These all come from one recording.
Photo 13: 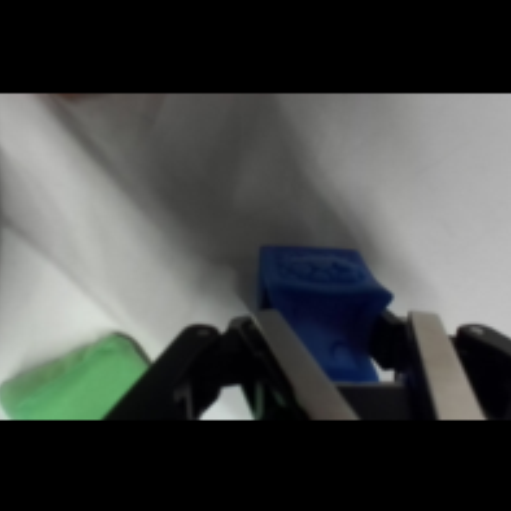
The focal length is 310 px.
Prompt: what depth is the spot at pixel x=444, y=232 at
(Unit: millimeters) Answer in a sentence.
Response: As far as I can tell, the spot at pixel x=444, y=232 is 189mm from the camera.

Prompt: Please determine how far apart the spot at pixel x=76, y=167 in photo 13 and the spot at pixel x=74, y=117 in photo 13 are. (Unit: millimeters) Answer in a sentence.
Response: The direct distance between the spot at pixel x=76, y=167 in photo 13 and the spot at pixel x=74, y=117 in photo 13 works out to 24mm.

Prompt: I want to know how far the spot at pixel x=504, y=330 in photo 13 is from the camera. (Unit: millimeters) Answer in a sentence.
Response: Measured from the camera, the spot at pixel x=504, y=330 in photo 13 is 212mm away.

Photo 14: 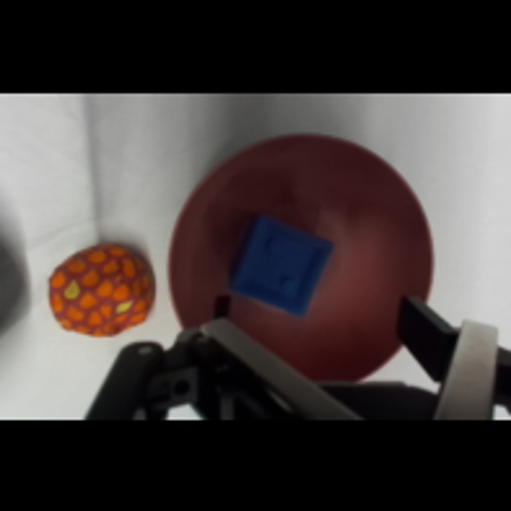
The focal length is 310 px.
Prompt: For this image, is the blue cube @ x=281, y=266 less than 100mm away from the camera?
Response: no

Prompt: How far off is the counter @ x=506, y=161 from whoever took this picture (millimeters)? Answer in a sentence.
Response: The range from the camera to the counter @ x=506, y=161 is 265mm.

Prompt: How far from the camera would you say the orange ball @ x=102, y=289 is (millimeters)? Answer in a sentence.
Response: The depth of the orange ball @ x=102, y=289 is 202mm.

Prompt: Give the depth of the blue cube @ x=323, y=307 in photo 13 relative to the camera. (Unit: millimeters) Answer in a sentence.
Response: Looking through the camera, the blue cube @ x=323, y=307 in photo 13 is about 133mm away.

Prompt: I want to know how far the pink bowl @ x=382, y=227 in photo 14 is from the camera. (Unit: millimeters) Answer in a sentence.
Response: The pink bowl @ x=382, y=227 in photo 14 appears at a camera distance of 232mm.

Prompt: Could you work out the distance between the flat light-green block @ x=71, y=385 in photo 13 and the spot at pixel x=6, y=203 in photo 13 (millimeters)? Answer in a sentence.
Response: The vector from the flat light-green block @ x=71, y=385 in photo 13 to the spot at pixel x=6, y=203 in photo 13 has a length of 106mm.

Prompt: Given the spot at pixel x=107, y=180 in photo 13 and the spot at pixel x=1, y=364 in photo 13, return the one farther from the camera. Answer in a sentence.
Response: Measured from the camera, the farther of the spot at pixel x=107, y=180 in photo 13 and the spot at pixel x=1, y=364 in photo 13 is the spot at pixel x=1, y=364 in photo 13.

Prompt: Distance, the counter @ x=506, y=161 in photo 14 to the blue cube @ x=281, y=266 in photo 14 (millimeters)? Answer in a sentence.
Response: The Euclidean distance from the counter @ x=506, y=161 in photo 14 to the blue cube @ x=281, y=266 in photo 14 measures 215mm.

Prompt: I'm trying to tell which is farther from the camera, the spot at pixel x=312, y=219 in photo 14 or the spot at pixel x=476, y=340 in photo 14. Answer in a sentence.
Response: Of the spot at pixel x=312, y=219 in photo 14 and the spot at pixel x=476, y=340 in photo 14, the one sitting further away is the spot at pixel x=312, y=219 in photo 14.

